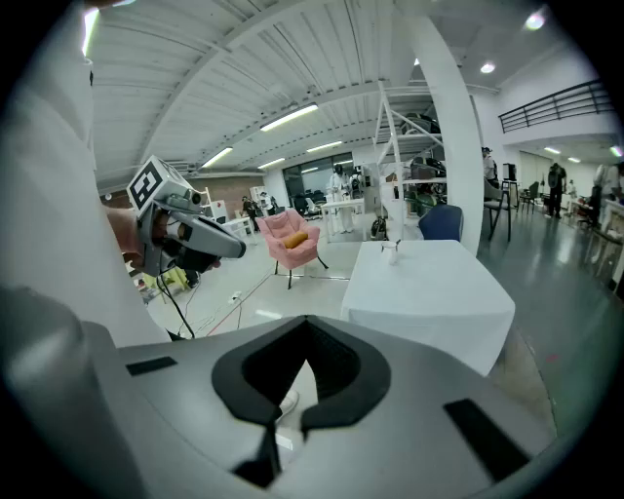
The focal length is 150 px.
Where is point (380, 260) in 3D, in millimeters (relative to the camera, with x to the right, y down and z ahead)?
(372, 77, 737)

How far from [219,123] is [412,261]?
155.04 inches

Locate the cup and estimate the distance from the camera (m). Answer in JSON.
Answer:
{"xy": [392, 252], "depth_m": 0.633}

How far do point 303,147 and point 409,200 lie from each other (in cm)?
495.4

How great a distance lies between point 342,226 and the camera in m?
3.628

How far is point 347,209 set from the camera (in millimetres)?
3316

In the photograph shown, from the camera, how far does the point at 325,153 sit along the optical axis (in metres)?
5.121

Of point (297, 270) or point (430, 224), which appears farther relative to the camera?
point (297, 270)

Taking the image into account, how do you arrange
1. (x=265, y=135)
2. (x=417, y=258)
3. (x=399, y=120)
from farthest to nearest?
(x=265, y=135) → (x=399, y=120) → (x=417, y=258)

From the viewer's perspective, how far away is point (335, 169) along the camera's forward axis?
9.748 ft

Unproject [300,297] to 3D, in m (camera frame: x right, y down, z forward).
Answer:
(-0.115, 0.588, 1.619)

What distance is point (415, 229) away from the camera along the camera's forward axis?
2254 mm

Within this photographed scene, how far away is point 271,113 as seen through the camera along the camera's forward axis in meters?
2.480

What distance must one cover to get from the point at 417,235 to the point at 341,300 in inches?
66.03

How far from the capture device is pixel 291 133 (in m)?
3.755

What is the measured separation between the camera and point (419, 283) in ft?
1.654

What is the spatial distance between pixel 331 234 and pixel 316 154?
362.5cm
